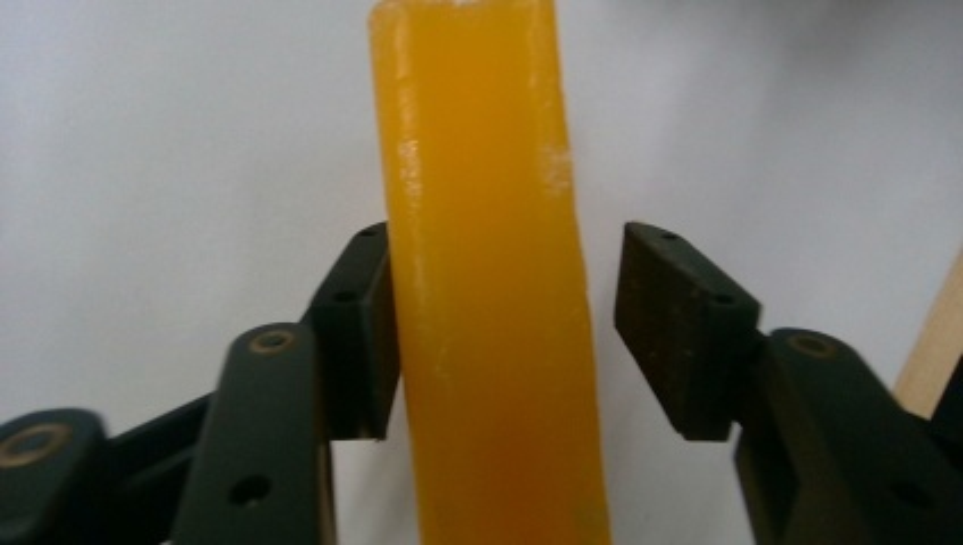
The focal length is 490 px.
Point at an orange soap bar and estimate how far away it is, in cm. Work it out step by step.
Position in the image: (482, 228)
Opposite edges: (396, 281), (581, 263)
Size in the image = sqrt((581 - 396)**2 + (281 - 263)**2) = 186 px
Physical size ~ 2.7 cm
Distance from the camera = focal length * physical size / size in the image = 490 * 2.7 / 186 = 7.1 cm
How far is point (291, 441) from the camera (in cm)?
5.5
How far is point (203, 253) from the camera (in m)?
0.13
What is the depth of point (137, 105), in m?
0.13
